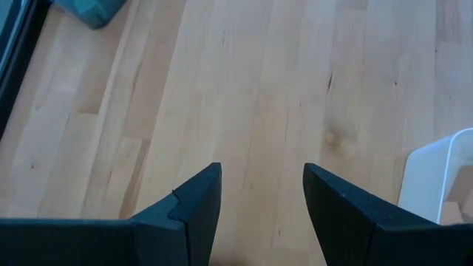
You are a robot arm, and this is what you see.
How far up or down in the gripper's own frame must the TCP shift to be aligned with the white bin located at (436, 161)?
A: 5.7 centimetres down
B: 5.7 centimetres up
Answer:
A
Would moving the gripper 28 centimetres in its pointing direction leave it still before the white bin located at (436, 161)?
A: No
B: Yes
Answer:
A
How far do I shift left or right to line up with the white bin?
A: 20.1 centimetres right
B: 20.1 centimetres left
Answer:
A
